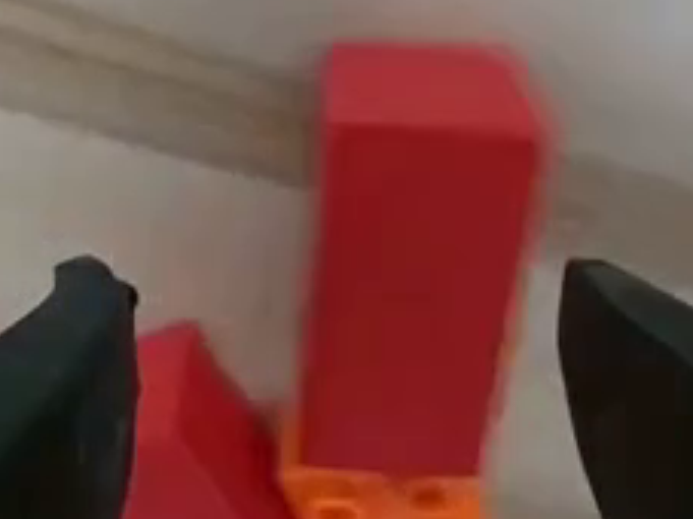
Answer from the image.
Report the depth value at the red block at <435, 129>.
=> approx. 12.9 centimeters
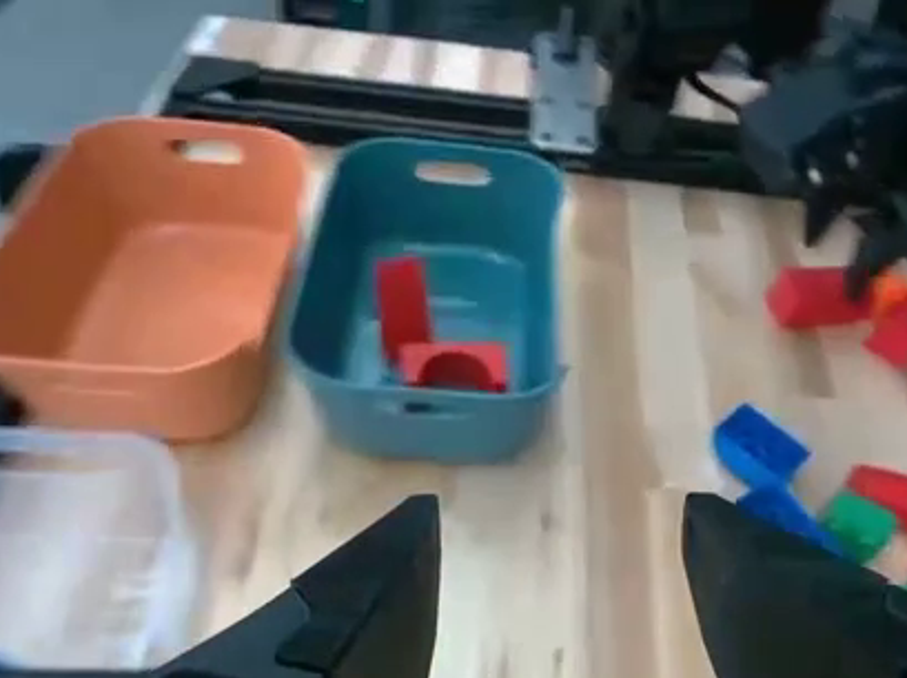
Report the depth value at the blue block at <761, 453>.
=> approx. 40.9 centimeters
